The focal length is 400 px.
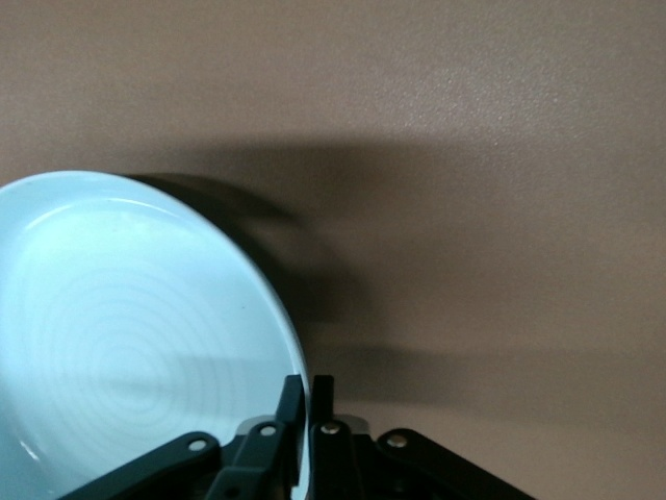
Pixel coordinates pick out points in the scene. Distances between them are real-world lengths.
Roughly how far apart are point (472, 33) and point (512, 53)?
0.050 feet

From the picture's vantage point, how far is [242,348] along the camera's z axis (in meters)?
0.161

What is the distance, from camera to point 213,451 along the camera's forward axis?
108 millimetres

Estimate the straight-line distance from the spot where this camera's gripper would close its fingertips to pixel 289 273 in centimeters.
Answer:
5.2

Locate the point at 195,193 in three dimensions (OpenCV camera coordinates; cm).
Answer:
(-5.8, -2.4, 16.6)

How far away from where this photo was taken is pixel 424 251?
0.159m

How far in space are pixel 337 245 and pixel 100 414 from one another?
132 millimetres

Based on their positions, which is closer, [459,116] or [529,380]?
[459,116]

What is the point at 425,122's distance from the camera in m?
0.146

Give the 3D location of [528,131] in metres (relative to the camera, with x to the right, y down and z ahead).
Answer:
(0.069, -0.043, 0.143)

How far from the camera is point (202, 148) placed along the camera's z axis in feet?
0.525

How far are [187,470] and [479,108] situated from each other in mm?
145

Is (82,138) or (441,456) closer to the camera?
(441,456)

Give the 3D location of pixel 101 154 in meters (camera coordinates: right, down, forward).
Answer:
(-0.097, -0.040, 0.166)

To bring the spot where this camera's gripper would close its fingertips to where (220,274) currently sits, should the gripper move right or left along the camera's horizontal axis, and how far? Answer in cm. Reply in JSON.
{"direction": "left", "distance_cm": 3.4}

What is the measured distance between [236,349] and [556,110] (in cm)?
14.8

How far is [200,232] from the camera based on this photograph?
0.154 meters

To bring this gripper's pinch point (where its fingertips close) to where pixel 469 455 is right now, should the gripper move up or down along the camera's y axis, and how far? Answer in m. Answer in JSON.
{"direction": "down", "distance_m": 0.032}

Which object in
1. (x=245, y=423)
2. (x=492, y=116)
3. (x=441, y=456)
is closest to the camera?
(x=441, y=456)

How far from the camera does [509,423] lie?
17.2cm

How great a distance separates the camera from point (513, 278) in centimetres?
15.6

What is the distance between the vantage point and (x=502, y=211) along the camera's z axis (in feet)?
0.495

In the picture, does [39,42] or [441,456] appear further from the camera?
[39,42]

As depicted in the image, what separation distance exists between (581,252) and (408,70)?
93 mm

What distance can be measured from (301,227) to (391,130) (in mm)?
51

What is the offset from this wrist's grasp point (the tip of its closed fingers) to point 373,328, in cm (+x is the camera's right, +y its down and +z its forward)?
(2.7, -2.7, 0.6)

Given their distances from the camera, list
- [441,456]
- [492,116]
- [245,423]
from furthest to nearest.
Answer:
[245,423] → [492,116] → [441,456]
